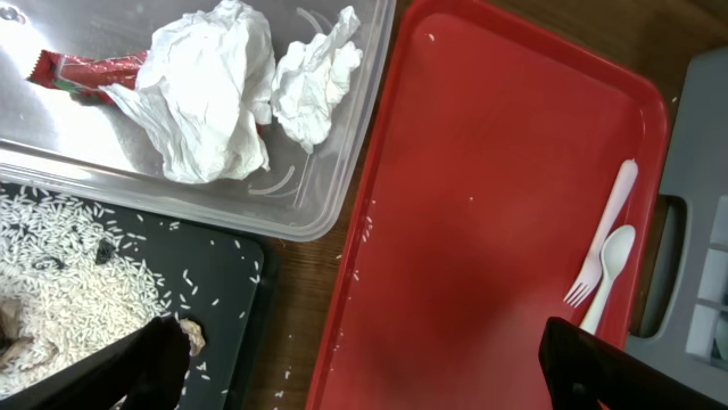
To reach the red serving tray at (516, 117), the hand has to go right.
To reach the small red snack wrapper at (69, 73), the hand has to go left.
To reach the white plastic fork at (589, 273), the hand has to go right.
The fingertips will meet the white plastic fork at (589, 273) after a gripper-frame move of 8.5 inches right, 5.5 inches down and 8.5 inches forward.
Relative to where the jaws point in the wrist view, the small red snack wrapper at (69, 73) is 1.8 inches up.
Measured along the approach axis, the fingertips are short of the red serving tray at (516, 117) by 10.6 inches.
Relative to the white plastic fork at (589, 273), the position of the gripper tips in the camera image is lower.
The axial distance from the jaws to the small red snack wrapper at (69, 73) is 6.5 inches.
